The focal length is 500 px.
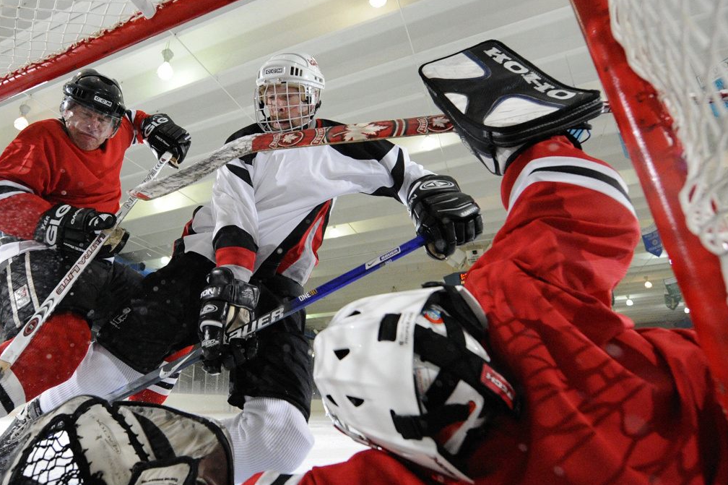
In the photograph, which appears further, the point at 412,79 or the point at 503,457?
the point at 412,79

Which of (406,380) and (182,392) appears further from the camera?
(182,392)

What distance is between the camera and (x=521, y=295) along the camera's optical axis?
0.59 m

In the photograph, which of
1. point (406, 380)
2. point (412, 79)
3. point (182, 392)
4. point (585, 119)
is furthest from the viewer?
point (182, 392)

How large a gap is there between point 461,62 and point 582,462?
0.57 meters

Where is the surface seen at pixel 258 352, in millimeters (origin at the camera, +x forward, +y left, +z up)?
(1320, 290, -289)

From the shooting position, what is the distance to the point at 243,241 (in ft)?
4.41

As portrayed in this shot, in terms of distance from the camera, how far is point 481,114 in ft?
2.35

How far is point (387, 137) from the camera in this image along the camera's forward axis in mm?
1103

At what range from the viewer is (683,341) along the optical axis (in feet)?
2.10

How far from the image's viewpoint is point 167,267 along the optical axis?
1.45 m

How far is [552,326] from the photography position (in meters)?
0.57

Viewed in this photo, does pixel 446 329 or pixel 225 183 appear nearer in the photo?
pixel 446 329

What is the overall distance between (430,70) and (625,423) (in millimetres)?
540

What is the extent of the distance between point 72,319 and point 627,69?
1.31m

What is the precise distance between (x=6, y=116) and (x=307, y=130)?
14.6ft

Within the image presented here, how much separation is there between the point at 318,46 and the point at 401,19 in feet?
2.04

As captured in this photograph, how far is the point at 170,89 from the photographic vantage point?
12.8 feet

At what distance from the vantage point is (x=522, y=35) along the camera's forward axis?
3805 mm

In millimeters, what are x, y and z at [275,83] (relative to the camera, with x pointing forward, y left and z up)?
(1549, 292, 516)

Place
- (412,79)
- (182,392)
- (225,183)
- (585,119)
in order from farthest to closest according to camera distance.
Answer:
(182,392) → (412,79) → (225,183) → (585,119)

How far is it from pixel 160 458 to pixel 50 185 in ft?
3.28

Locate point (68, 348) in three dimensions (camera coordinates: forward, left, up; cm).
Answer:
(119, 76, -27)
